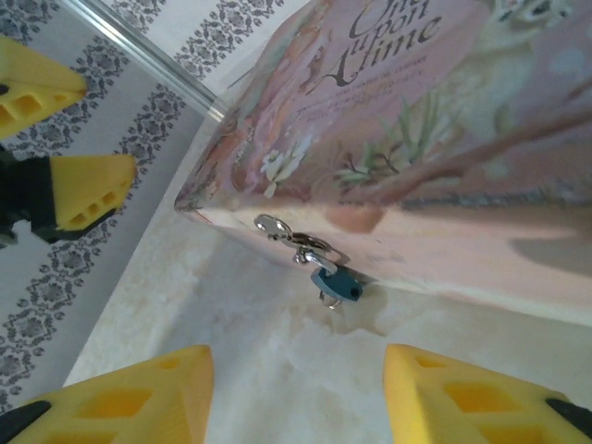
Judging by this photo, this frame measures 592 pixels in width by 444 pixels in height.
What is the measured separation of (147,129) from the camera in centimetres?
73.3

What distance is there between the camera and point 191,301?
0.356 meters

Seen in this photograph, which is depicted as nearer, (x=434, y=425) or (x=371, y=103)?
(x=434, y=425)

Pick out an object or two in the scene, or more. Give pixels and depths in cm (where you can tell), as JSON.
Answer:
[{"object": "padlock", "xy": [338, 282], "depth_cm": 18.9}, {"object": "key", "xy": [329, 298]}]

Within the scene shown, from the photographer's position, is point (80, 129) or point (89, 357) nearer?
point (89, 357)

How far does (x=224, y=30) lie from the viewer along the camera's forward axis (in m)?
0.647

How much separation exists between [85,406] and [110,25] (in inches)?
31.81

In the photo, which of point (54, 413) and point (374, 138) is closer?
point (54, 413)

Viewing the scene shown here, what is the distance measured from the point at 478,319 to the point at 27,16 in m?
0.820

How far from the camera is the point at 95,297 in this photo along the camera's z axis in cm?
63.5

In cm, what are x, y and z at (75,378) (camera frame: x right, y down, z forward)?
(-31.0, 21.5, 50.5)

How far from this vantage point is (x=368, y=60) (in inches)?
5.89

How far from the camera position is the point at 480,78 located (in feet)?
0.316

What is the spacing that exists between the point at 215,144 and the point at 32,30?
2.012ft

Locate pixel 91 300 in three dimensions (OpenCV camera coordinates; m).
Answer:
(-0.358, 0.130, 0.631)

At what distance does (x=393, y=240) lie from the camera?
0.118 m

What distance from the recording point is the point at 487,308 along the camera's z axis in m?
0.150

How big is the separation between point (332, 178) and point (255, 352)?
0.162 meters
